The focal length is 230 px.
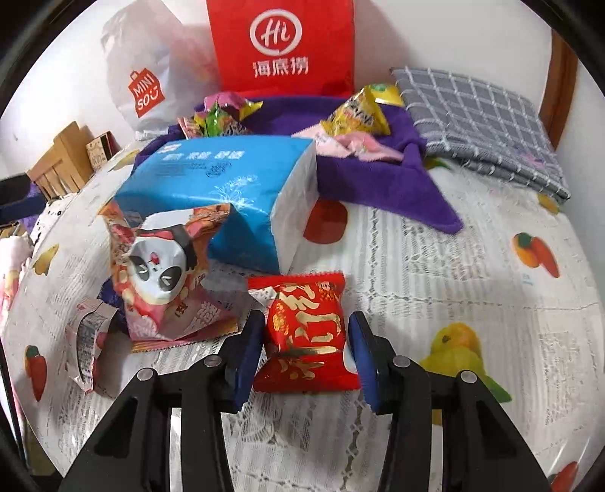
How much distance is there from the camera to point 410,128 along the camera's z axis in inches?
8.71

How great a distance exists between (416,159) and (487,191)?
0.383ft

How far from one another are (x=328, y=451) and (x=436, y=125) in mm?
336

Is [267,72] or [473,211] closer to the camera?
[473,211]

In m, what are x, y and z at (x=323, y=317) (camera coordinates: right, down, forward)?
(0.008, 0.028, 0.106)

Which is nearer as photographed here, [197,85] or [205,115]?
[205,115]

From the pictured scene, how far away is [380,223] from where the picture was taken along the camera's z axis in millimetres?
176

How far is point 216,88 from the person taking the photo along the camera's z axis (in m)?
0.333

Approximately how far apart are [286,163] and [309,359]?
10.8 centimetres

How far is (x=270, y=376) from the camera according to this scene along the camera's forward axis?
0.326 feet

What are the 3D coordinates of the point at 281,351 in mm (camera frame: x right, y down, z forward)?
(-11, 41, 97)

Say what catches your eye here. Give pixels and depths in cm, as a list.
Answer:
- panda packet (163, 273): 9.4 cm
- tablecloth (435, 265): 15.0 cm
- blue box (223, 197): 11.6 cm
- red snack packet (307, 333): 10.1 cm

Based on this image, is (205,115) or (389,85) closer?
(205,115)

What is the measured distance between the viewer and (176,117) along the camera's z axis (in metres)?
0.335

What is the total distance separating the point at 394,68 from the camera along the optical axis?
29.1 cm

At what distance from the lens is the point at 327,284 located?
118 millimetres

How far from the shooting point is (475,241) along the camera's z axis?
0.526 feet

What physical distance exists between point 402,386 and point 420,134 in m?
0.272
